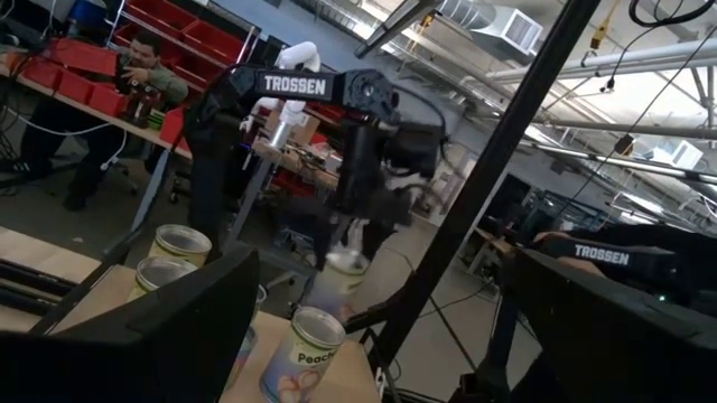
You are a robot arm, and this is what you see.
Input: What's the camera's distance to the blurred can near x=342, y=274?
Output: About 49.7 cm from the camera.
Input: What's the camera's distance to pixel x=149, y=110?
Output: About 204.7 cm from the camera.
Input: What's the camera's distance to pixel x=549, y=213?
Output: About 472.7 cm from the camera.
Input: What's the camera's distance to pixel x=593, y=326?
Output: About 7.6 cm from the camera.
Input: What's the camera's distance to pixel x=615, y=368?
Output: About 7.1 cm from the camera.
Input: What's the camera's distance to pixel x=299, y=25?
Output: About 454.4 cm from the camera.
